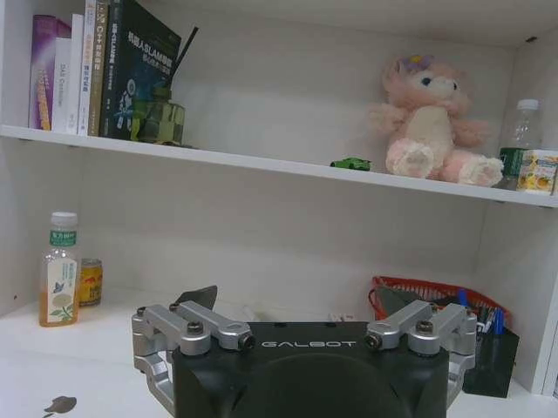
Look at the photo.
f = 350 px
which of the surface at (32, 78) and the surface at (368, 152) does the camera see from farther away the surface at (368, 152)
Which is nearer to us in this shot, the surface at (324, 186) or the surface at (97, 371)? the surface at (97, 371)
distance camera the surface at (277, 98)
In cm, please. 79.1cm
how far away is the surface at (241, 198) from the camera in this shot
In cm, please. 81.8cm
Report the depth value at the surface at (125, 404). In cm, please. 43.7cm
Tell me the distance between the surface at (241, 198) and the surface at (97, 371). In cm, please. 45.2cm
